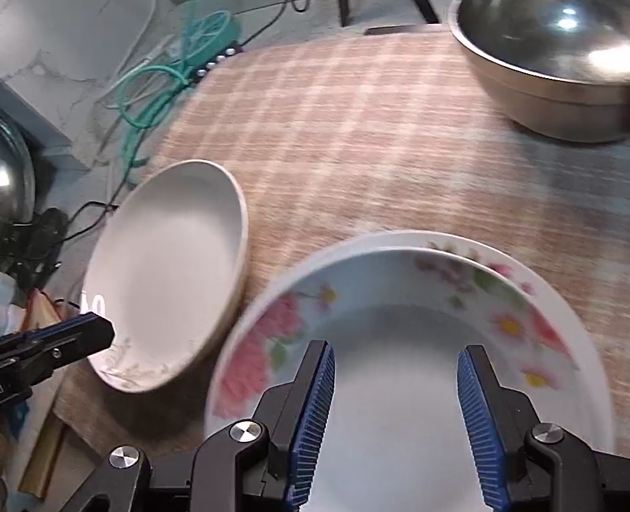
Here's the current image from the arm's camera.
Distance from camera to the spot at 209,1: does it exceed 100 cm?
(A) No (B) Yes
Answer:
A
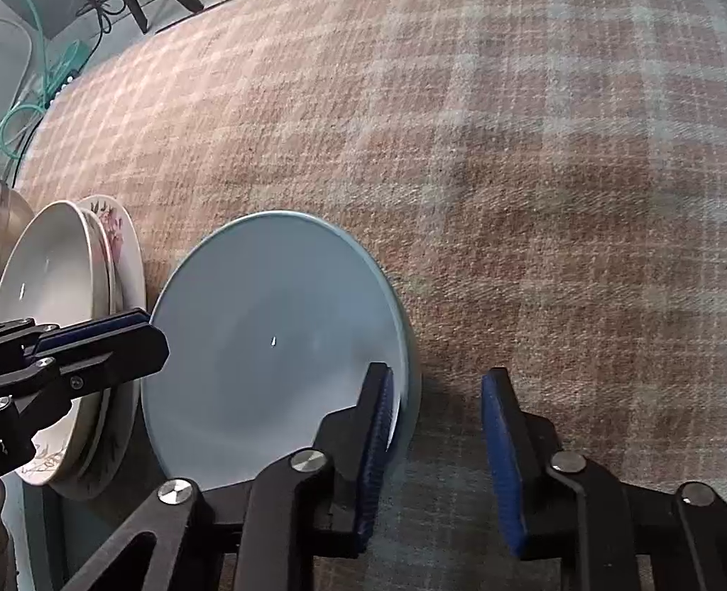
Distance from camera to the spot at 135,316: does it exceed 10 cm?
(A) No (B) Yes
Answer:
B
